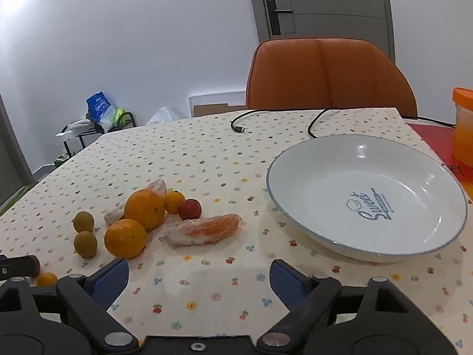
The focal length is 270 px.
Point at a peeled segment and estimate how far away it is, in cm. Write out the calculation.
Location: (203, 229)
Edges: (164, 236), (239, 226)
Span in pixels = √((239 − 164)² + (236 − 226)²) = 76 px
Physical span ≈ 7.1 cm
Distance from the camera = focal length × physical span ÷ span in pixels = 270 × 7.1 ÷ 76 = 25.2 cm
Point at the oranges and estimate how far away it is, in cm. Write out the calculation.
Location: (126, 238)
Edges: (114, 256), (136, 221)
Span in pixels = √((136 − 114)² + (256 − 221)²) = 41 px
Physical span ≈ 3.8 cm
Distance from the camera = focal length × physical span ÷ span in pixels = 270 × 3.8 ÷ 41 = 25.0 cm
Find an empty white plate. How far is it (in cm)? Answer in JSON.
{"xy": [367, 194], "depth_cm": 24.7}
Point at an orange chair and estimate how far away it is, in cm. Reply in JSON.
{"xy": [329, 75], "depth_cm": 59.8}
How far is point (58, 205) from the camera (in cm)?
37.6
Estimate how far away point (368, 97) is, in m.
0.574
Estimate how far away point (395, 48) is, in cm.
112.4
